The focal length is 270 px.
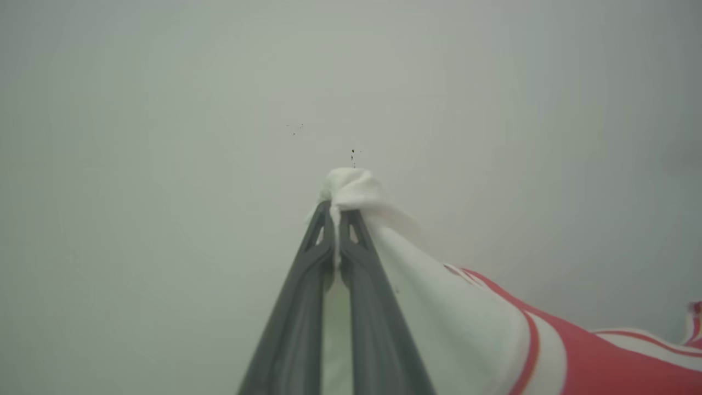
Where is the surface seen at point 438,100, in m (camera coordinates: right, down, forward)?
(0.140, -0.139, 0.422)

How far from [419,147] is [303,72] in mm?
208

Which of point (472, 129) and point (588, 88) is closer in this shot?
point (472, 129)

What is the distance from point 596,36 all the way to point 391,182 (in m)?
0.53

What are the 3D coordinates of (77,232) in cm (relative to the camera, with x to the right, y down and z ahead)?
(-37.7, 6.0, 35.4)

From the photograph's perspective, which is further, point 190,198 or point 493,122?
point 493,122

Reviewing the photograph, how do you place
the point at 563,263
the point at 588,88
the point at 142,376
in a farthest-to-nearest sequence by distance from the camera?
the point at 588,88, the point at 563,263, the point at 142,376

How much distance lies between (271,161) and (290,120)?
66 mm

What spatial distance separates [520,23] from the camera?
18.00 inches

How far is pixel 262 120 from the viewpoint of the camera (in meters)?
0.39

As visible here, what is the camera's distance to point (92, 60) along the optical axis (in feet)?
1.19

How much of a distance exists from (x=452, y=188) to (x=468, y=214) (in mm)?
47

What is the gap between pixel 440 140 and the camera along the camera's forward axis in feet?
1.38

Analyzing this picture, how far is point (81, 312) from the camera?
35.1cm

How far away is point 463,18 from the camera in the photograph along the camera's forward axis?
43.1 centimetres

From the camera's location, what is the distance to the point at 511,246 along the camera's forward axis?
1.392 feet

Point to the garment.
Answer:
(455,323)

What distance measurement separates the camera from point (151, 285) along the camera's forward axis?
14.32 inches
